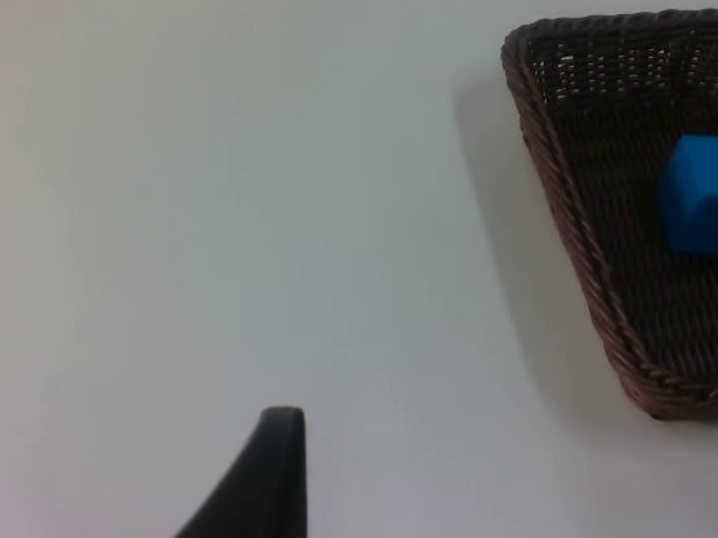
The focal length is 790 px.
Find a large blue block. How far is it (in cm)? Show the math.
Position in the image: (699, 195)
Opposite edges: (696, 136), (696, 253)
Size in the image = 253 - 136 = 117 px
Physical size ≈ 6.9 cm
Distance = focal length * physical size / size in the image = 790 * 6.9 / 117 = 46.6 cm
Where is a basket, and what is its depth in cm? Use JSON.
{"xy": [579, 243], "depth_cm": 42.1}
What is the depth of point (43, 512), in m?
0.404
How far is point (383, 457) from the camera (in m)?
0.419
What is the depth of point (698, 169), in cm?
45.7
